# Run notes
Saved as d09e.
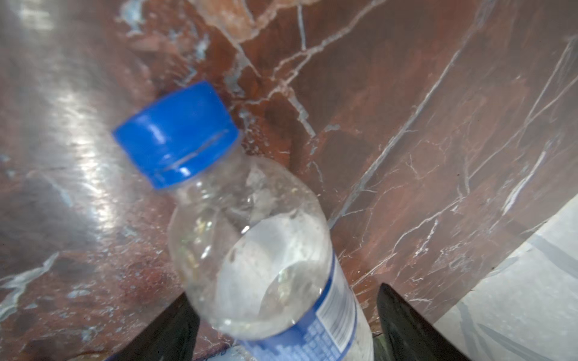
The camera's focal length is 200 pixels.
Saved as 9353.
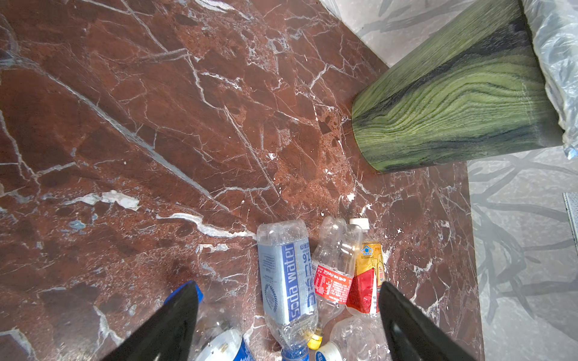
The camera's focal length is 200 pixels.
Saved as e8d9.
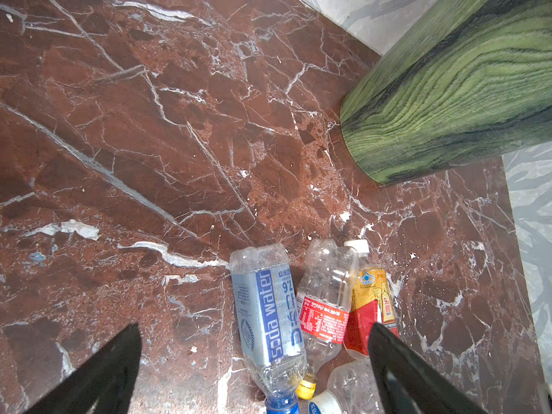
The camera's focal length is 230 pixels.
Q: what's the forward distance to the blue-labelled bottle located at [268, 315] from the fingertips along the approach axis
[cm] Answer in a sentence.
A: The blue-labelled bottle located at [268, 315] is 9.1 cm ahead.
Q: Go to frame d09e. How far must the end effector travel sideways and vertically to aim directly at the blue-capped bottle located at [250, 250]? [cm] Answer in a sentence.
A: Jog 1.0 cm left and 4.4 cm up.
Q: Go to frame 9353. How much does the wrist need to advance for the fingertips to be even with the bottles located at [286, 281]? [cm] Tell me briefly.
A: About 9.1 cm, forward only.
